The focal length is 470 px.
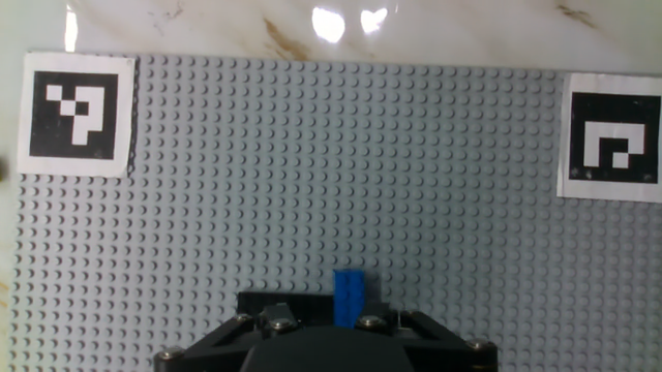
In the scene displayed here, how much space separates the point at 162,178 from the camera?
0.895ft

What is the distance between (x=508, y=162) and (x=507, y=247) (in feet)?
0.158

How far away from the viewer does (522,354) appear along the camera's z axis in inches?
10.36

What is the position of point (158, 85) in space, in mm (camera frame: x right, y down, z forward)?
(-102, -56, 274)

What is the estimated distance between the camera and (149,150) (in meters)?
0.274

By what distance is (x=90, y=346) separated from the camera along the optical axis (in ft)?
0.886

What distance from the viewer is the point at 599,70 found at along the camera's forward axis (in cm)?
26.9

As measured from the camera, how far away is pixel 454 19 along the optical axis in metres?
0.272

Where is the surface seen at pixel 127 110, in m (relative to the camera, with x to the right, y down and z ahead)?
(-0.120, -0.042, 0.273)

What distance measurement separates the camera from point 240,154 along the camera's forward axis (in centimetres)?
27.3

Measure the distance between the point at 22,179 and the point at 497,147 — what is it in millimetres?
276

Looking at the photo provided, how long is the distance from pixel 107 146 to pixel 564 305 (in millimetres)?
277

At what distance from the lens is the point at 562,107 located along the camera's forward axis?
267 mm

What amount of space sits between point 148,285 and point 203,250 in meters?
0.037

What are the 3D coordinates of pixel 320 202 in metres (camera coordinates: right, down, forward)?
(-0.008, 0.012, 0.269)

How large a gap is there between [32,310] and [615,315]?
33.4 centimetres

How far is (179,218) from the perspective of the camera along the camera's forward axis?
0.893 feet

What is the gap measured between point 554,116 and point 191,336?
0.243 metres
